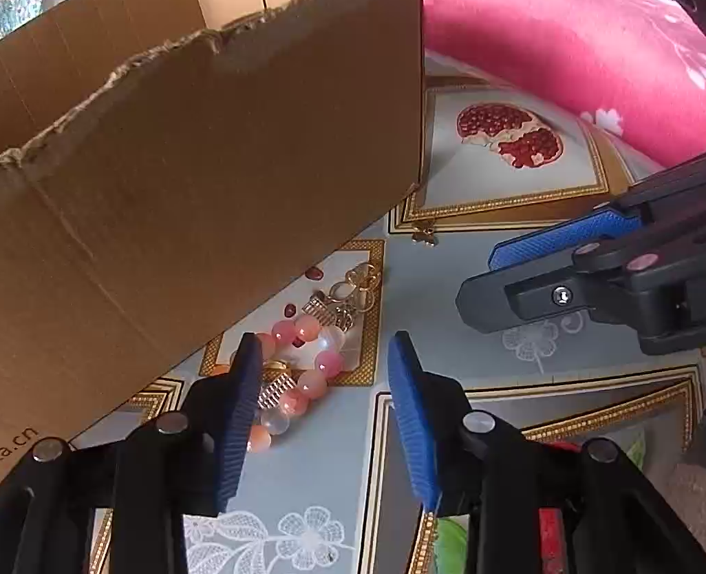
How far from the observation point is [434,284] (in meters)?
0.169

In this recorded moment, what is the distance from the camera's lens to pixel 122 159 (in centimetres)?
9.0

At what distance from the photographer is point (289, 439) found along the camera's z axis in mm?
139

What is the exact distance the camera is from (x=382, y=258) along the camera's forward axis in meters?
0.179

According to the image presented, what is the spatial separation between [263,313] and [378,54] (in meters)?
0.108

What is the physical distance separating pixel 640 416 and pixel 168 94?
18.2 centimetres

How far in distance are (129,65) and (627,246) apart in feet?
0.392

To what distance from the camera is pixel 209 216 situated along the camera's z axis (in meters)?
0.123

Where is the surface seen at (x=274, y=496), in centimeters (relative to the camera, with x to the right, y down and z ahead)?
(-2.5, 7.1, 12.7)

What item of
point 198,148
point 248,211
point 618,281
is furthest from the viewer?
point 248,211

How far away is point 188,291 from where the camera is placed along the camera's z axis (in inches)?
5.40

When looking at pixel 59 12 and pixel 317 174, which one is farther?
pixel 59 12

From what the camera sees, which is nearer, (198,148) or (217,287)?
(198,148)

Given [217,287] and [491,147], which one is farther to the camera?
[491,147]

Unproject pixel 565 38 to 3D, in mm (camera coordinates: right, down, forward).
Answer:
(168, -183, 253)

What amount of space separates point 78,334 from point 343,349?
9.4 cm

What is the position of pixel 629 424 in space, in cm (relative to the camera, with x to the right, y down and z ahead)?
(10.0, 5.3, 12.4)

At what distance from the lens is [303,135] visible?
128 mm

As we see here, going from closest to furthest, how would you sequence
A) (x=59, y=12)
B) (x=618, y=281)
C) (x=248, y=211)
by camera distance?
(x=618, y=281) < (x=248, y=211) < (x=59, y=12)

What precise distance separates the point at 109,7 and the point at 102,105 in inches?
8.83

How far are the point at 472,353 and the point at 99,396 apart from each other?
0.141m

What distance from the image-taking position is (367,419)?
141mm

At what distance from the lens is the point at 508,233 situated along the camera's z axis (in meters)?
0.179
